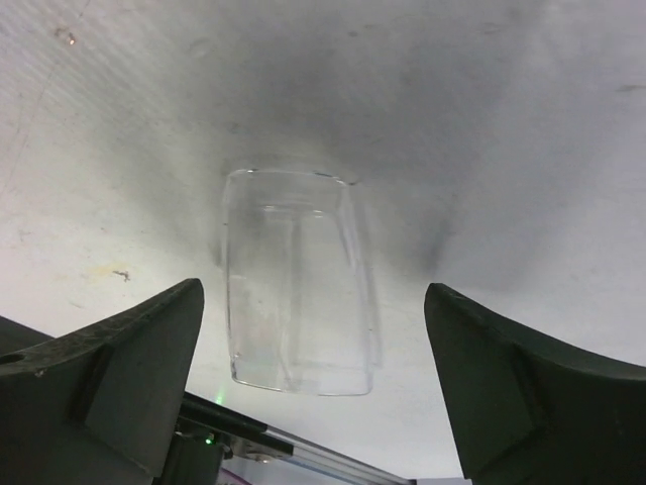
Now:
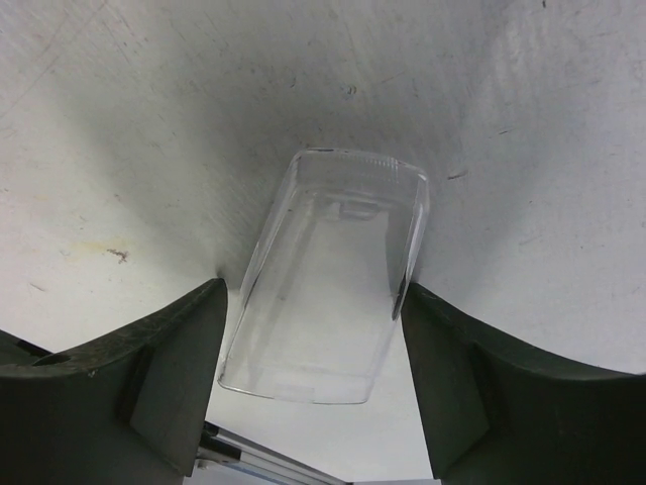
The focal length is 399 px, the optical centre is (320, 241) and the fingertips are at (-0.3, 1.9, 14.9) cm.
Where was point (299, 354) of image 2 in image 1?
[296, 349]
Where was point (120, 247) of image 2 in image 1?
[121, 268]
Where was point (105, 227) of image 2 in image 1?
[104, 254]
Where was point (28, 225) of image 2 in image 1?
[53, 258]
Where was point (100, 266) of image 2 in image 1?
[112, 285]
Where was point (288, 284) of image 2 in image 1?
[261, 286]
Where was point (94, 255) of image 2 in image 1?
[105, 276]
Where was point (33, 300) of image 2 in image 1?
[77, 316]
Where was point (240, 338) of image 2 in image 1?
[240, 337]
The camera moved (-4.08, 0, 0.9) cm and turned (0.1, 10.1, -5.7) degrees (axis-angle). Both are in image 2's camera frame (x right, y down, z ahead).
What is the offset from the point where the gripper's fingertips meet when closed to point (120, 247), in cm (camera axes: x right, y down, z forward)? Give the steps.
Match in image 1: (121, 268)
Lens distortion: small
Corrected for the turn = (121, 268) rotated by (-0.1, -10.1, 5.7) degrees = (22, 246)
Shift in x = 22 - 120 = -98 px
Pixels from centre = 22 - 320 = -298 px
Depth = (focal length * move right - pixels from centre * move ahead) / shift = (399 * (-4.08) - (-298) * 0.9) / (-98) = (-1627.92 - (-268.2)) / (-98) = -1359.72 / (-98) = 13.9 cm
Right of the camera = (x - centre x) * depth / focal length = (120 - 320) * 13.9 / 399 = -7.0 cm
Down from the camera = (y - centre y) * depth / focal length = (247 - 241) * 13.9 / 399 = 0.2 cm
Offset = (right, down, depth) - fingertips = (-7.0, 0.2, 13.9) - (-0.3, 1.9, 14.9) = (-6.7, -1.7, -1.0) cm
If I closed now, would that point be between the fingertips? no
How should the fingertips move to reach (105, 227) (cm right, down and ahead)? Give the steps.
Match in image 1: (104, 254)
Lens distortion: small
Corrected for the turn = (104, 254) rotated by (-0.1, -10.1, 5.7) degrees = (2, 228)
Shift in x = 2 - 105 = -103 px
Pixels from centre = 2 - 320 = -318 px
Depth = (focal length * move right - pixels from centre * move ahead) / shift = (399 * (-4.08) - (-318) * 0.9) / (-103) = (-1627.92 - (-286.2)) / (-103) = -1341.72 / (-103) = 13.0 cm
Right of the camera = (x - centre x) * depth / focal length = (105 - 320) * 13.0 / 399 = -7.0 cm
Down from the camera = (y - centre y) * depth / focal length = (227 - 241) * 13.0 / 399 = -0.5 cm
Offset = (right, down, depth) - fingertips = (-7.0, -0.5, 13.0) - (-0.3, 1.9, 14.9) = (-6.7, -2.4, -1.9) cm
If I closed now, would that point be between the fingertips? no
